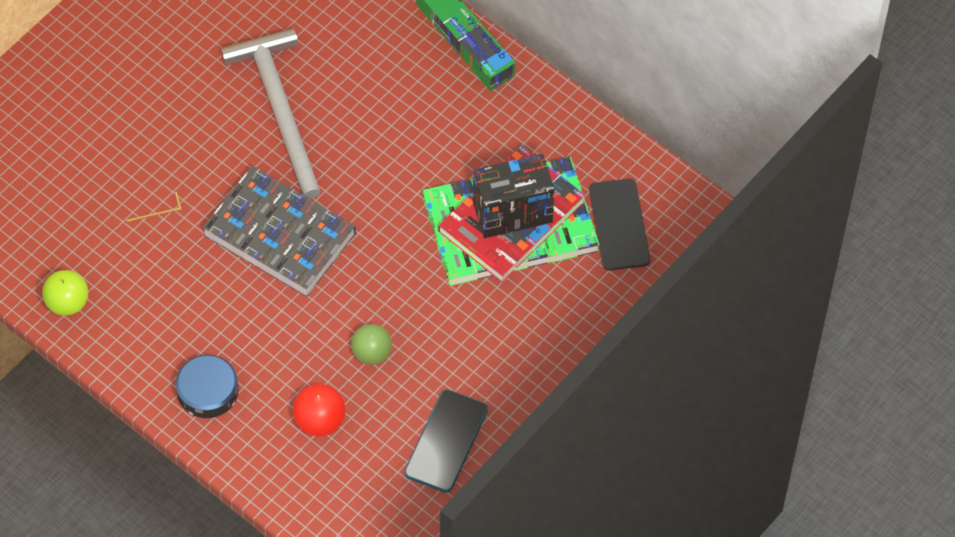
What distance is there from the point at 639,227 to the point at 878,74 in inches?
22.67

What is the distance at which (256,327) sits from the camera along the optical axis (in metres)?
4.683

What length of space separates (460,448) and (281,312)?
12.96 inches

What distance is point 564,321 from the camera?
184.74 inches

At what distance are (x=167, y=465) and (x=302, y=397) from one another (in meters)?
1.000

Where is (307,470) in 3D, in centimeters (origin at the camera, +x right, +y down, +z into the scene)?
(-23.3, 27.7, 457.8)

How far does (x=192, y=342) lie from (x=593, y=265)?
0.576 m

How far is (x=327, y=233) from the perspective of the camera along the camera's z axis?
15.509 feet

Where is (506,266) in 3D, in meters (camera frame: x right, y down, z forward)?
(0.041, -0.003, 4.690)

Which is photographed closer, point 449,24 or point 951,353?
point 449,24

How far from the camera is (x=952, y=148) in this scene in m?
5.821

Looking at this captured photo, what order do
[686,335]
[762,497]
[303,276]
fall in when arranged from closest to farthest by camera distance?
[686,335]
[303,276]
[762,497]

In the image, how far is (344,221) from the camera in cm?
473.7

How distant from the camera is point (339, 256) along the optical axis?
4.738 meters

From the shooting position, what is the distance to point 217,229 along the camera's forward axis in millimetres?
4728

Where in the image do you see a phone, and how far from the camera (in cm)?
(619, 224), 475.8 cm

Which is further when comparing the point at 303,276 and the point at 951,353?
the point at 951,353

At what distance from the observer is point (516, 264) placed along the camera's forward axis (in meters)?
4.704

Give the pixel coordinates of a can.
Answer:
(207,386)
